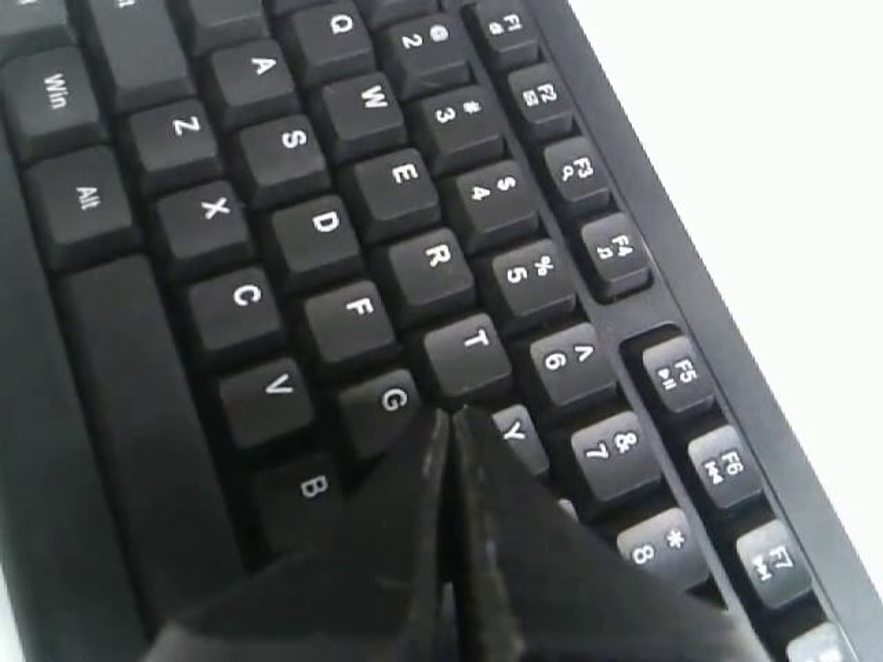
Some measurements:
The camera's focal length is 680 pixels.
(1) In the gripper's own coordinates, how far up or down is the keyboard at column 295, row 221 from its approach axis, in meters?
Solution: It's 0.042 m up in the gripper's frame.
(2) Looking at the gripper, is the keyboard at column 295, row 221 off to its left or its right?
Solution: left
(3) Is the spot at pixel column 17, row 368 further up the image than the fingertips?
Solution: Yes.
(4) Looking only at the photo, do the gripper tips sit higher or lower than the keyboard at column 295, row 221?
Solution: The gripper tips are lower in the photo.
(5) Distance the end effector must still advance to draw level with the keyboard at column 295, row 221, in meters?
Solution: Close to 0.030 m.
